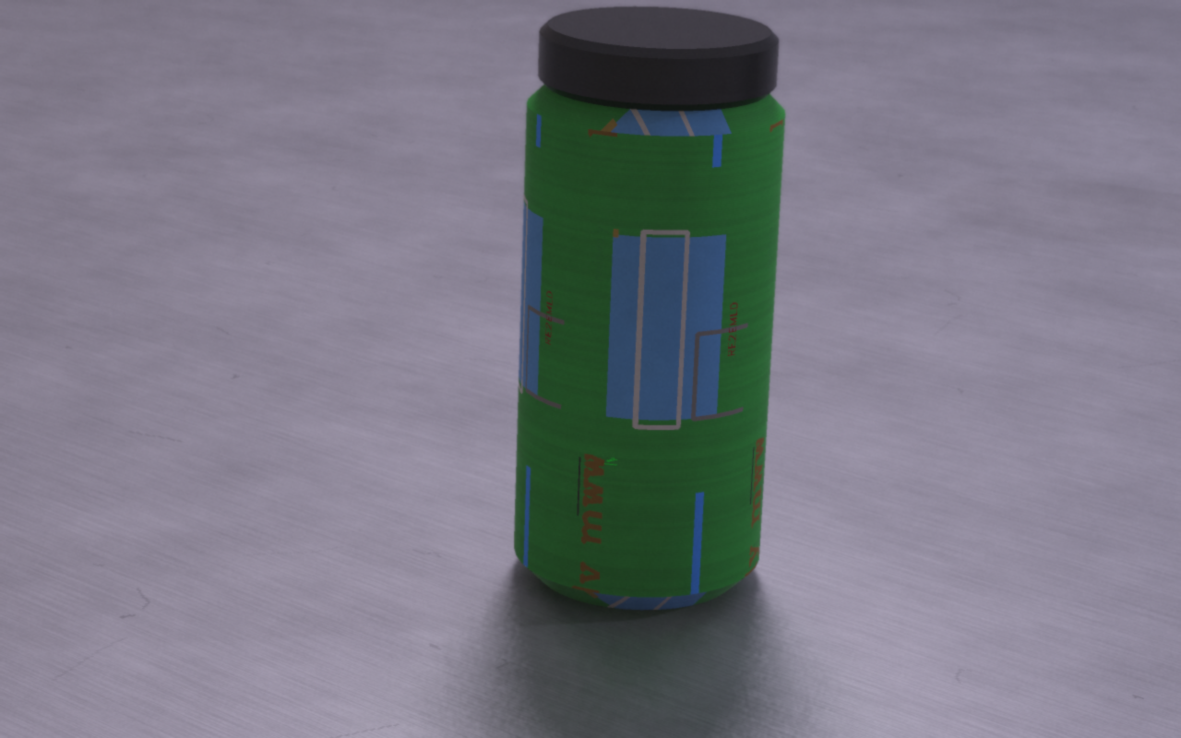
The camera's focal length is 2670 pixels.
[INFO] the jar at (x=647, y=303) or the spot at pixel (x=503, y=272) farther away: The spot at pixel (x=503, y=272).
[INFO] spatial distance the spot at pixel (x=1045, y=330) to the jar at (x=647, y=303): 31 centimetres.
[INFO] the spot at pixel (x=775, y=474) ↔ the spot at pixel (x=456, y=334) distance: 16 centimetres.
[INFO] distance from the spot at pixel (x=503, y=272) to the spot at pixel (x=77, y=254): 15 centimetres.
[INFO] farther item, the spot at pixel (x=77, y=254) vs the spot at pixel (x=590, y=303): The spot at pixel (x=77, y=254).
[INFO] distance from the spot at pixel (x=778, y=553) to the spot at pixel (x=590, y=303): 11 centimetres.
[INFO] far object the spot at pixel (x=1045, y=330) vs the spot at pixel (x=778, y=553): The spot at pixel (x=1045, y=330).
